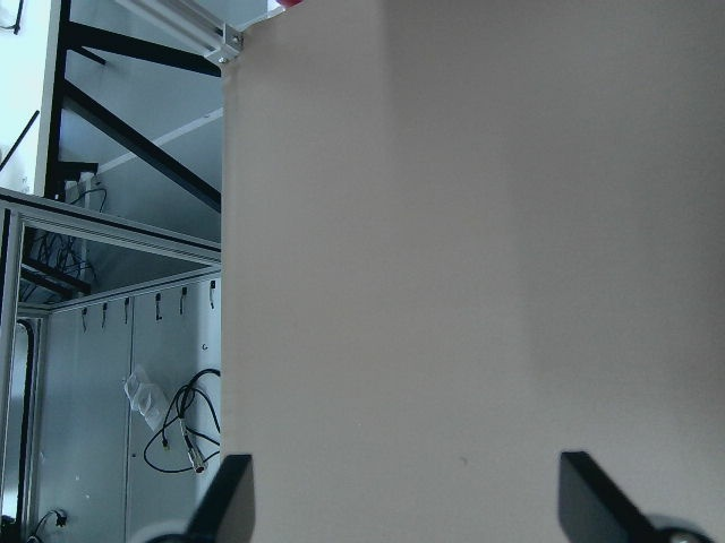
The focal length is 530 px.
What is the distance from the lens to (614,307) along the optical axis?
33.1 centimetres

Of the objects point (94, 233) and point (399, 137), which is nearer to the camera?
point (399, 137)

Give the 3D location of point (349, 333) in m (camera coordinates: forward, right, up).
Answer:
(0.438, -0.011, -0.049)

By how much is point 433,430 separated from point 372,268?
138 millimetres

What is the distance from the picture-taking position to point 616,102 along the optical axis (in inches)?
14.26

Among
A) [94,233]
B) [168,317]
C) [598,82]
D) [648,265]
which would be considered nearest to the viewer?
[648,265]

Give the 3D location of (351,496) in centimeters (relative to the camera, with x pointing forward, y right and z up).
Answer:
(41.0, -0.9, -17.3)

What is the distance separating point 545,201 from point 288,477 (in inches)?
11.96

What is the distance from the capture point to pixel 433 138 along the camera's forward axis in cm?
43.5

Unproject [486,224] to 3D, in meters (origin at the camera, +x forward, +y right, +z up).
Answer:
(0.394, 0.092, 0.037)

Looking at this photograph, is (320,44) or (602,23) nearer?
(602,23)

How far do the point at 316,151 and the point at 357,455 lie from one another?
278mm

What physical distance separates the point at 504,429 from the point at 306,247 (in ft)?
0.776

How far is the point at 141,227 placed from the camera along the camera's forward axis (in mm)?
846

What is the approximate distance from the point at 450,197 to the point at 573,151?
0.095 metres

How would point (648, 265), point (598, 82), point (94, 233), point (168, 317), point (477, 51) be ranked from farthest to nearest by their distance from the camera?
1. point (168, 317)
2. point (94, 233)
3. point (477, 51)
4. point (598, 82)
5. point (648, 265)

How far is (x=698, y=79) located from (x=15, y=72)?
1188 millimetres

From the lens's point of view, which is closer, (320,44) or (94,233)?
(320,44)

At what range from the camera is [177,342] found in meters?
0.889

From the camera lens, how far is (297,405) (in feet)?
1.488

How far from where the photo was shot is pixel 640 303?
0.324 metres

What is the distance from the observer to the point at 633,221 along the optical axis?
33.8 centimetres

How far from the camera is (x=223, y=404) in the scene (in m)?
0.497
